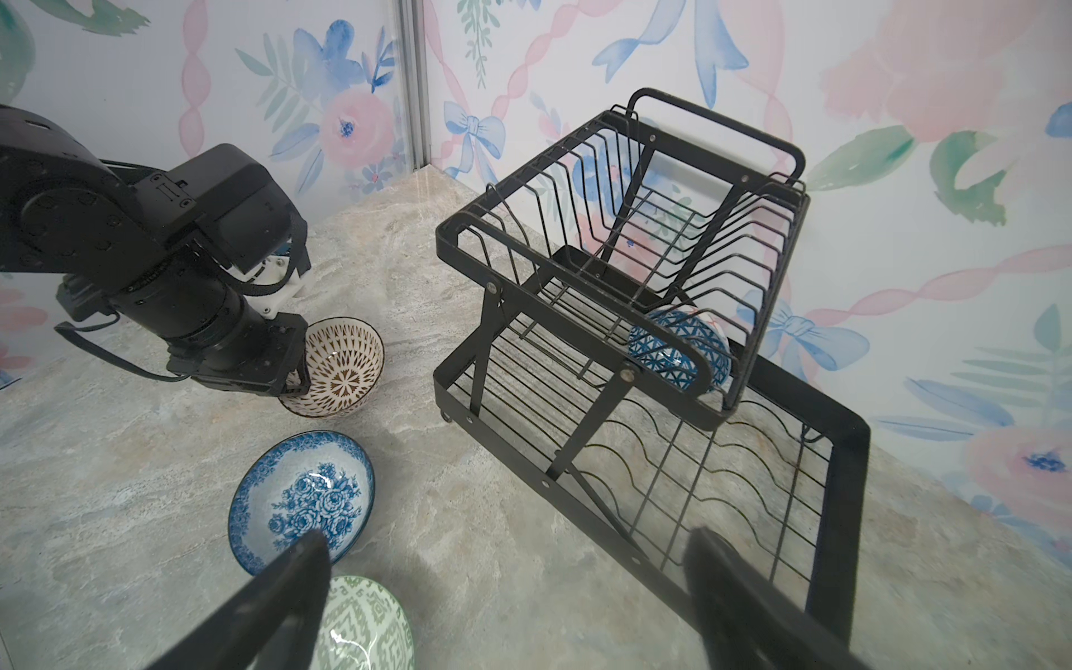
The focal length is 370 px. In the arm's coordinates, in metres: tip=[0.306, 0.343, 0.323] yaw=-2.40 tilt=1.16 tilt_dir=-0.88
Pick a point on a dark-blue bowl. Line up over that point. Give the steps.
Dark-blue bowl: at (679, 348)
Spot straight below the gripper: (464, 632)
Gap right in the image ~ 0.090 m
Gap up in the image ~ 0.091 m
Image right, in the arm's axes = (cos(yaw), sin(yaw)) = (cos(-2.40), sin(-2.40)) = (-0.737, -0.675)
Image up, in the arm's axes = (-sin(yaw), cos(yaw)) = (0.675, -0.737)
Move = gap right * image right + gap up * image up = 0.090 * (-0.737, -0.675) + 0.091 * (0.675, -0.737) = (-0.005, -0.128) m
New position = tip + move = (0.306, 0.343) + (-0.005, -0.128) = (0.301, 0.215) m
Length of the move = sqrt((-0.005)**2 + (-0.128)**2) = 0.128 m
Lined up already (within 0.02 m)? 0.128 >= 0.02, so no
